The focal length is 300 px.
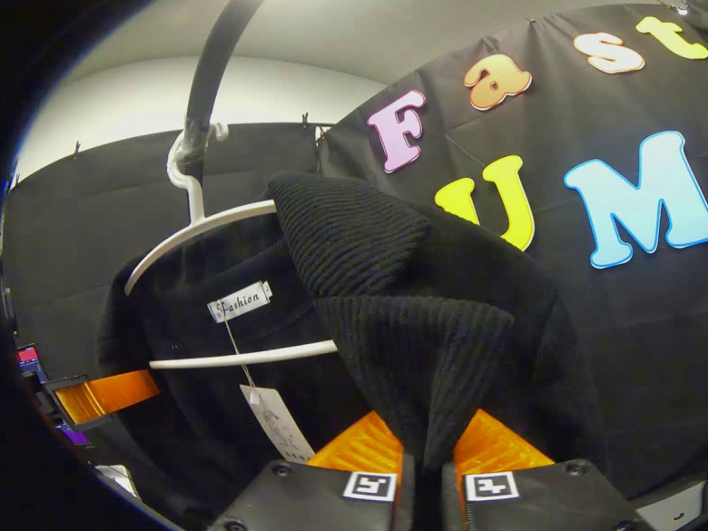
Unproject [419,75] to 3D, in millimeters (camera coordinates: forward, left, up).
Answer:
(878, -191, 832)

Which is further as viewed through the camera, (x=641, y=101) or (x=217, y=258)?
(x=641, y=101)

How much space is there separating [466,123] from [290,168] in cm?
83.0

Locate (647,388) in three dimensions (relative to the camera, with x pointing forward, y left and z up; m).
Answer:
(0.362, -0.678, -0.356)

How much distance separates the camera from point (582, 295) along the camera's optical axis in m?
0.535

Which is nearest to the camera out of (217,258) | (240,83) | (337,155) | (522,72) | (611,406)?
(217,258)

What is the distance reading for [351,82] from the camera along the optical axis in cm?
226.0

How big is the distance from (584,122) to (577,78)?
170 millimetres

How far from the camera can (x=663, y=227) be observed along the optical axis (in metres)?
0.348

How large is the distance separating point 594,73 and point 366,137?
901 mm

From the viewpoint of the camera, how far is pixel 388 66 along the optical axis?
1972 millimetres

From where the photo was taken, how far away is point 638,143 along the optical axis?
36.0 cm

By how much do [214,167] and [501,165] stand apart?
122.7 cm

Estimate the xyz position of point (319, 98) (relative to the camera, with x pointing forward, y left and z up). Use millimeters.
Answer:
(2193, 421, 1659)

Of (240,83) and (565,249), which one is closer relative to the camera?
(565,249)

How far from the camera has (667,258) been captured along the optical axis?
34.5 centimetres

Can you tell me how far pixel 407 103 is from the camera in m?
0.942

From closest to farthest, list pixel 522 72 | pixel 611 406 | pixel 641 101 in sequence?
pixel 641 101 < pixel 611 406 < pixel 522 72

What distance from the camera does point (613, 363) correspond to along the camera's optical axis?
0.455 m

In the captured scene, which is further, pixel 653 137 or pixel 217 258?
pixel 653 137

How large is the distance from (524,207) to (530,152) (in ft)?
0.586

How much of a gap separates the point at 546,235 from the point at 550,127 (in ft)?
1.114

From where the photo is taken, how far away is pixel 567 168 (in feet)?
1.750
